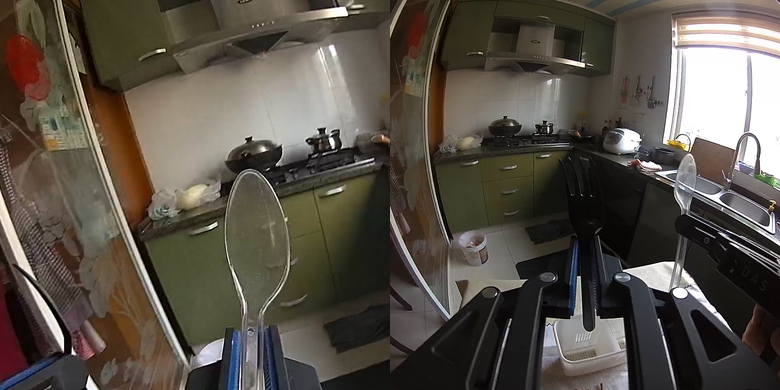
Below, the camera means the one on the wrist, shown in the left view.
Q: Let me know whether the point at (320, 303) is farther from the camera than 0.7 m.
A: yep
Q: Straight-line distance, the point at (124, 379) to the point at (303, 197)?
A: 1.12 m
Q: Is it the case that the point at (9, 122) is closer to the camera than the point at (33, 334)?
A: yep
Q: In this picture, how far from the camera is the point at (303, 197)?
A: 1.54 m
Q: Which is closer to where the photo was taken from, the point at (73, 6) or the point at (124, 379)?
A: the point at (124, 379)
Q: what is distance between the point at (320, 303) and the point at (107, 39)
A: 1.87 m
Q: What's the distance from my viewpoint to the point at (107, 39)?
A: 1.68 m
